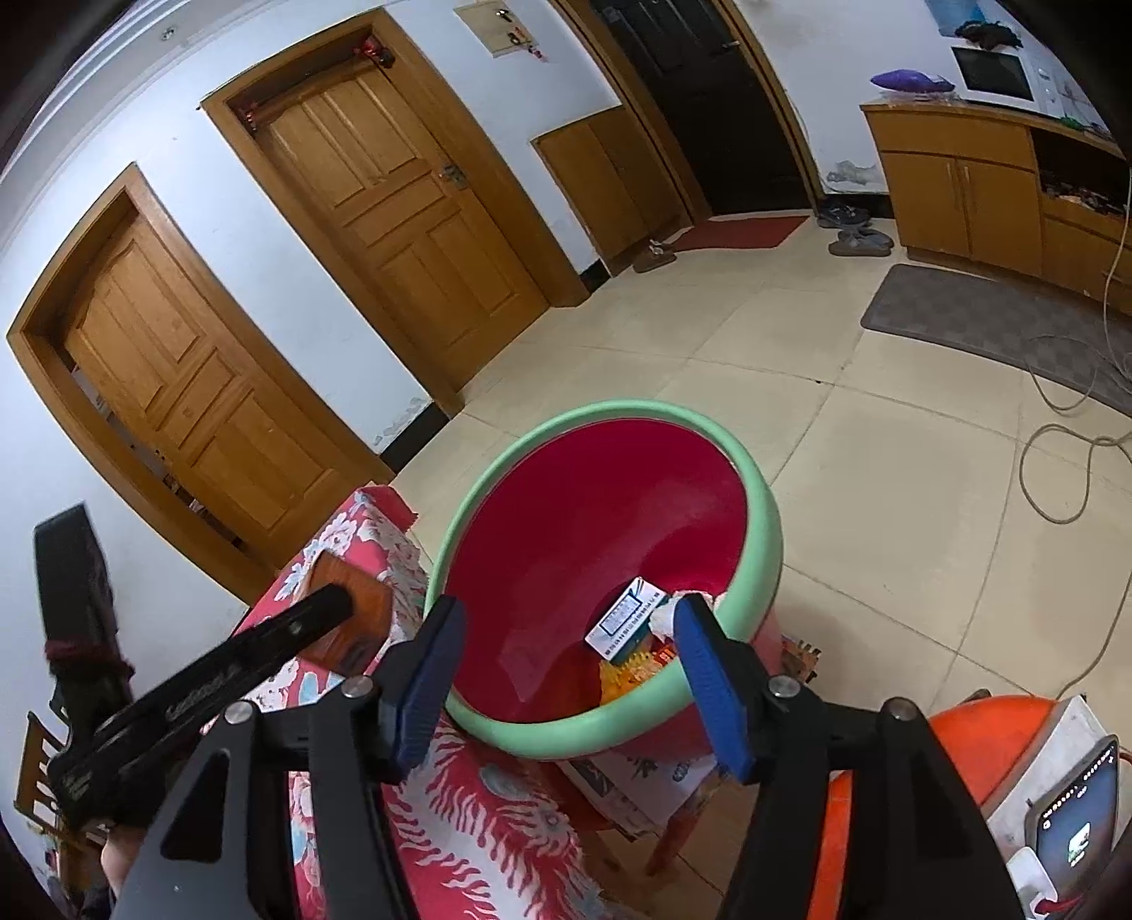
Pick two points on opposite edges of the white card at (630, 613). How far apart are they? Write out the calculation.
Physical size: about 8.8 cm
Endpoints: (600, 652), (654, 585)
Apparent size = sqrt((654 - 600)^2 + (652 - 585)^2) = 86 px
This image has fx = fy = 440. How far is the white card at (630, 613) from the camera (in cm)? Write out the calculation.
Distance = focal length * physical size / apparent size = 440 * 8.8 / 86 = 45.0 cm
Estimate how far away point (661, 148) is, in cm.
188.5
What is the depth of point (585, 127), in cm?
169.2
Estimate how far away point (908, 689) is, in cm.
44.5
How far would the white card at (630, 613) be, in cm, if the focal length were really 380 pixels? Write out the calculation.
Distance = focal length * physical size / apparent size = 380 * 8.8 / 86 = 38.9 cm
